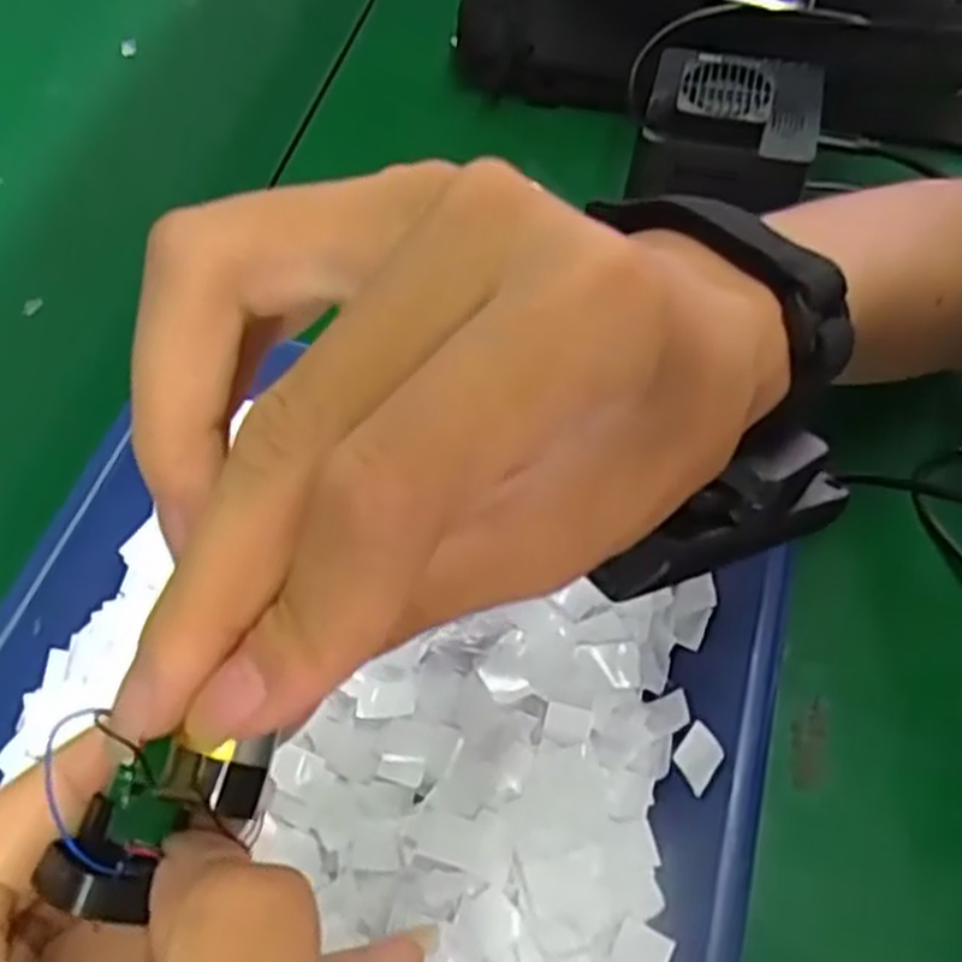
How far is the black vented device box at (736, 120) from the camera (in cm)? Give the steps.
Endpoints: (641, 121), (817, 142)
Real size ≈ 8.5 cm
Size in the image = √((817 - 641)² + (142 - 121)²) = 177 px
Focal length ≈ 930 px
Depth = focal length × real size / size in the image = 930 × 8.5 / 177 = 44.7 cm
